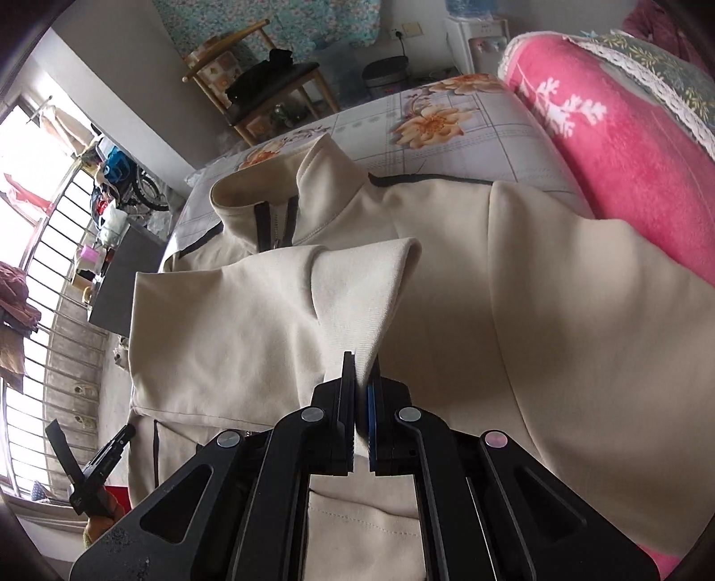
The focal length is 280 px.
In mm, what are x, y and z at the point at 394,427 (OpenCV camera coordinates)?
(9, 41, 77)

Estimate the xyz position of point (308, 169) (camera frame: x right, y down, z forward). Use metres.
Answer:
(-0.049, -0.108, 0.218)

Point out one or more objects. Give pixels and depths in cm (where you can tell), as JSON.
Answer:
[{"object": "collar", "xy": [277, 200], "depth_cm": 26.7}, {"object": "pink blanket", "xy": [602, 134]}]

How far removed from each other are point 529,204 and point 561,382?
0.12 metres

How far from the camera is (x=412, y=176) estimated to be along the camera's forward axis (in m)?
0.23

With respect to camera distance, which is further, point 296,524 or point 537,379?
point 537,379

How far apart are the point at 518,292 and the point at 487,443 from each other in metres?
0.11

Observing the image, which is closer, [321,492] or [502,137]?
[321,492]

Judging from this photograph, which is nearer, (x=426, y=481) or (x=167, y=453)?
(x=426, y=481)

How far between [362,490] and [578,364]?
0.15 m

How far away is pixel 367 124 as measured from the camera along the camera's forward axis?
31.0 cm

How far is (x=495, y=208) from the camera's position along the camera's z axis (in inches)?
6.39

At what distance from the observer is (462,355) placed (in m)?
0.15

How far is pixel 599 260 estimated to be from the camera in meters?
0.12

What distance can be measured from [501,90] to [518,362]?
0.33m

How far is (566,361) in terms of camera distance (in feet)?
0.39

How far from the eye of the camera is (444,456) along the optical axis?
0.06 m

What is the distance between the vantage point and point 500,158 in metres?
0.20
